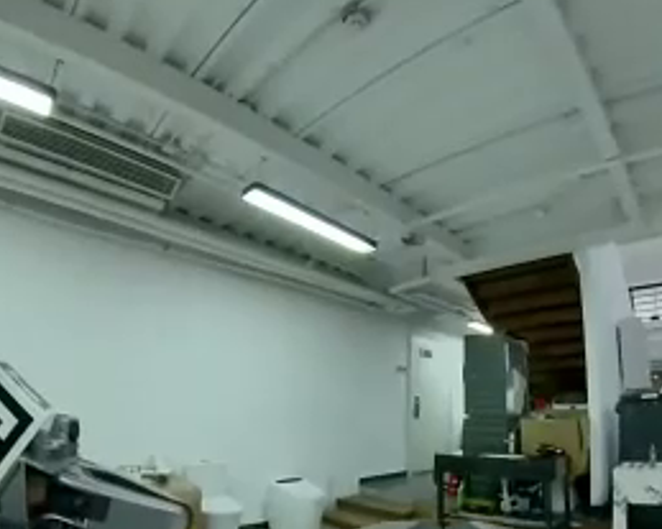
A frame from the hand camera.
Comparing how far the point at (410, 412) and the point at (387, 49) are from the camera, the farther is the point at (410, 412).
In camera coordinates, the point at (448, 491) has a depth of 3.3 m.
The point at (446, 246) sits 3.5 m from the camera.
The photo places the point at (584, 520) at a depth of 2.1 m.
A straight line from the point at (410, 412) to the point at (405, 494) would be 1.3 m long.
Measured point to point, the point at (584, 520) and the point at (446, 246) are 2.7 m apart.
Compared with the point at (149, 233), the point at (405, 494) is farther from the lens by 0.6 m.
